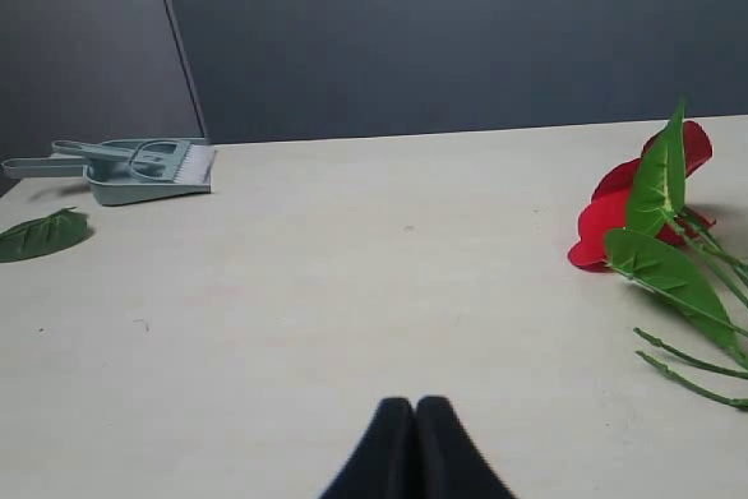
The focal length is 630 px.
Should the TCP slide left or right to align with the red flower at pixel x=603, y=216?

right

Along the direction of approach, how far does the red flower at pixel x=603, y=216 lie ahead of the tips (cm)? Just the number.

32.6

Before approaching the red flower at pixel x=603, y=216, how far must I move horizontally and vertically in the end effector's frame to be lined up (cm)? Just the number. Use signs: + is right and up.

(13.6, -4.2)

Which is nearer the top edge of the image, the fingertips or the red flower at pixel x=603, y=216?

the red flower at pixel x=603, y=216

